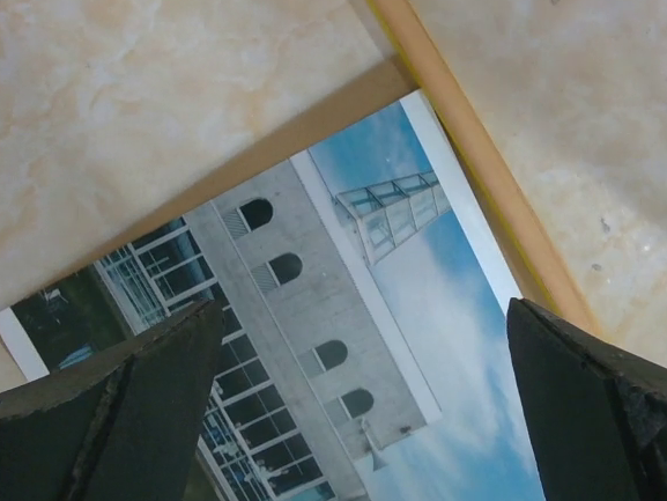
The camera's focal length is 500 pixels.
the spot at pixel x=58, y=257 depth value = 32.1 centimetres
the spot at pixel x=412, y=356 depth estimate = 30.6 centimetres
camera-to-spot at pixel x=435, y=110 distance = 28.6 centimetres
